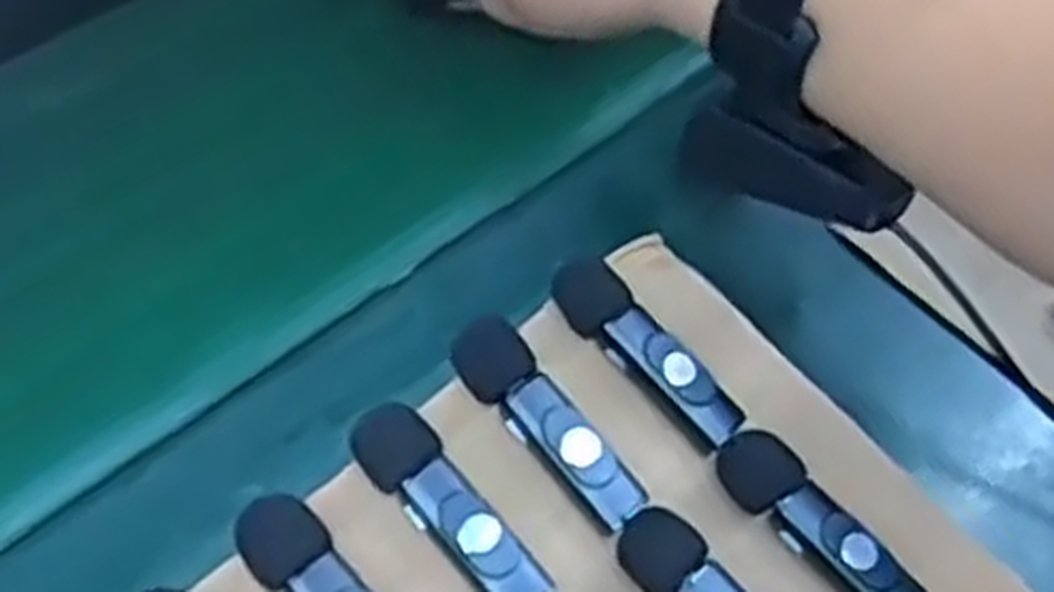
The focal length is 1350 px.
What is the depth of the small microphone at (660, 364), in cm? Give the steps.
Edge pixels: (563, 266), (729, 440)
Physical size parallel to the image plane ~ 6.6 cm
Size in the image = sqrt((729 - 563)**2 + (440 - 266)**2) = 240 px
Depth = focal length * physical size / size in the image = 1350 * 6.6 / 240 = 37.1 cm
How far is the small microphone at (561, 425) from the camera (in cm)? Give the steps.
Edge pixels: (467, 328), (625, 523)
Physical size parallel to the image plane ~ 6.7 cm
Size in the image = sqrt((625 - 467)**2 + (523 - 328)**2) = 251 px
Depth = focal length * physical size / size in the image = 1350 * 6.7 / 251 = 36.0 cm
